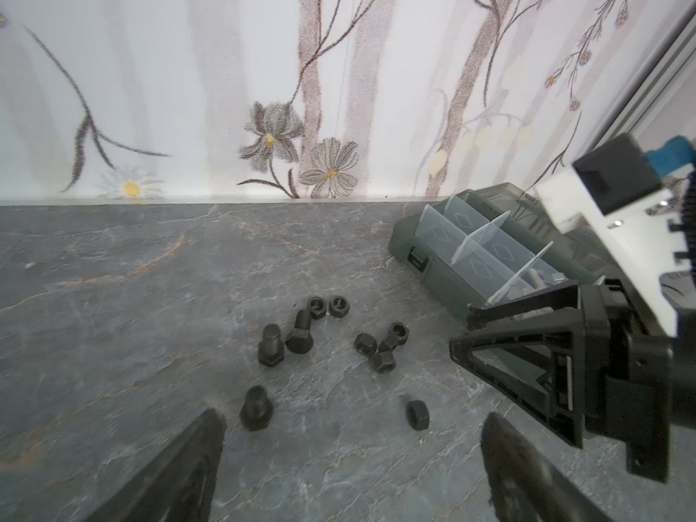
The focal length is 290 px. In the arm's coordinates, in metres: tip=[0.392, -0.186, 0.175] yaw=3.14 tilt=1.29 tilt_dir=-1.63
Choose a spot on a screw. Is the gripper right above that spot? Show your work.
Screw: pixel (256, 407)
Spot straight below the gripper: (303, 518)
Offset right in the picture ≈ -0.044 m
Offset up in the picture ≈ 0.054 m
Picture right, in the arm's axes = (cos(yaw), sin(yaw)) = (cos(3.14), sin(3.14)) = (-1.000, 0.002)
Picture up, in the arm's axes = (-sin(yaw), cos(yaw)) = (-0.002, -1.000)
Move = offset right × picture right + offset up × picture up = -0.044 × (-1.000, 0.002) + 0.054 × (-0.002, -1.000) = (0.044, -0.054) m
New position = tip + move = (0.392, -0.186) + (0.044, -0.054) = (0.436, -0.240) m
Distance to move = √(0.044² + (-0.054)²) = 0.070 m
Lined up (within 0.02 m)? 0.070 ≥ 0.02, so no
